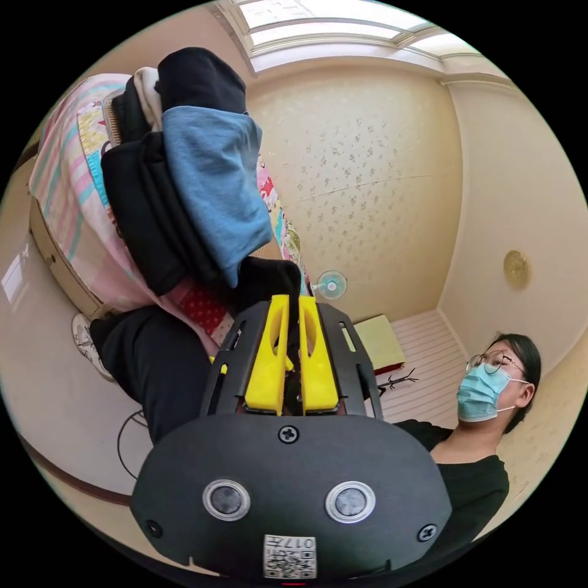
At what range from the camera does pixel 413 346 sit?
10.331 ft

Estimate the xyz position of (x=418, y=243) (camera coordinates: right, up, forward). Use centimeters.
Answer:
(202.5, 94.1, 237.0)

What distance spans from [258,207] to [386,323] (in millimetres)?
3608

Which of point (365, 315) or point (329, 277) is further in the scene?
point (365, 315)

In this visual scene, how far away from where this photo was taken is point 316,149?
158.7 centimetres

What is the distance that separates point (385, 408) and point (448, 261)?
3.033 meters

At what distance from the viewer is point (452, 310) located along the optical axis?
288.2 centimetres

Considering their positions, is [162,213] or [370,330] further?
[370,330]

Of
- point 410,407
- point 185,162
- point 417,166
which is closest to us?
point 185,162

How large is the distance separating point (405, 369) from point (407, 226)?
2658 mm

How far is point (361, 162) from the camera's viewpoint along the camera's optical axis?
1.665 m

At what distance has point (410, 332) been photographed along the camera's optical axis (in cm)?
337.5

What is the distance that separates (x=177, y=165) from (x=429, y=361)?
4209 millimetres

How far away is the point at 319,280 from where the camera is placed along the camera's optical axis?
8.374 feet

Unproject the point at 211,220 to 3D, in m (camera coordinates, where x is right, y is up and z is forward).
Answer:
(-0.142, 0.132, 0.249)

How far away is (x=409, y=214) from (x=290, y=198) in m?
1.769

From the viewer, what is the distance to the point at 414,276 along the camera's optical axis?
2.814 m

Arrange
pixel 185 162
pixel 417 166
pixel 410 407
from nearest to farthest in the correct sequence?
pixel 185 162 < pixel 417 166 < pixel 410 407

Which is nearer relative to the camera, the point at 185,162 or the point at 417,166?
the point at 185,162

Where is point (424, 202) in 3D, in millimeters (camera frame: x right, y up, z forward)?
(1897, 1456, 1912)

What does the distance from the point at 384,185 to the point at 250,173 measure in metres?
2.294

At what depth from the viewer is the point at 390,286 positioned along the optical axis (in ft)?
9.756

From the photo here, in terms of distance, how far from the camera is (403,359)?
277.2 cm
